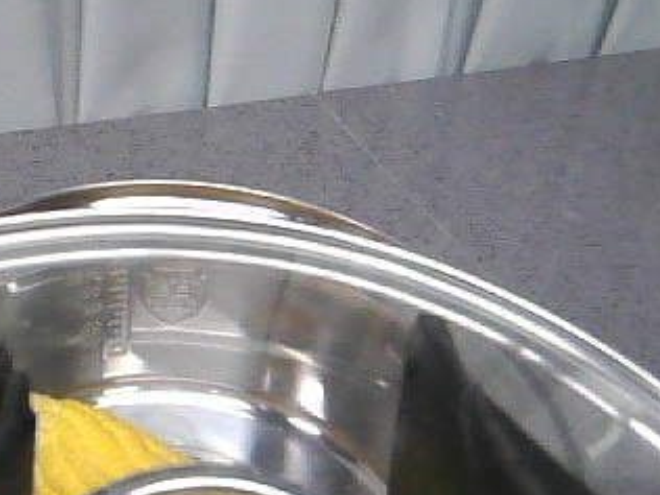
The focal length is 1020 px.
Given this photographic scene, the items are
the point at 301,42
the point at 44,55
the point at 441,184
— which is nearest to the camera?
the point at 44,55

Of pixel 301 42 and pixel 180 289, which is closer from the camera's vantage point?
pixel 180 289

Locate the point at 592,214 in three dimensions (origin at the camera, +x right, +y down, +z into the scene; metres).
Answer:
(0.166, -0.022, 0.674)

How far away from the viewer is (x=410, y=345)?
0.423ft

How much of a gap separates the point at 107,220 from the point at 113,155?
477mm

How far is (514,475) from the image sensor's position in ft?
0.32

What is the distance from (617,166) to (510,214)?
4.57 inches

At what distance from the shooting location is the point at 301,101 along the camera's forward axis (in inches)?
29.41

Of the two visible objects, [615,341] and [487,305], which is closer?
[487,305]

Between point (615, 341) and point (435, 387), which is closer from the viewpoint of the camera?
point (435, 387)

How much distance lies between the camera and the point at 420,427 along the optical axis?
0.394ft

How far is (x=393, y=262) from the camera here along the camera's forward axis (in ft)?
0.67

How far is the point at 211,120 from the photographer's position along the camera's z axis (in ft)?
2.32

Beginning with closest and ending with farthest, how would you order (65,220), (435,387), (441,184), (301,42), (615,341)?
(435,387)
(65,220)
(615,341)
(441,184)
(301,42)

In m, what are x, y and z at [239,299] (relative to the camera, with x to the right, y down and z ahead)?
(-0.017, 0.010, 0.194)

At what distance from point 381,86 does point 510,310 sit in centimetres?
59.5

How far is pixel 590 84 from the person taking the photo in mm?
834

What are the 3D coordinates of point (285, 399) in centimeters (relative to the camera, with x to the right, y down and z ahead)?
(-0.8, 2.8, 19.1)

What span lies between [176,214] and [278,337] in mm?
30

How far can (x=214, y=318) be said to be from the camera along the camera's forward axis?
19.2 centimetres

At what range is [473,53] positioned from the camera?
0.81 meters

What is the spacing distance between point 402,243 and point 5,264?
1.468 feet

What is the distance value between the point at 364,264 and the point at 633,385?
53mm
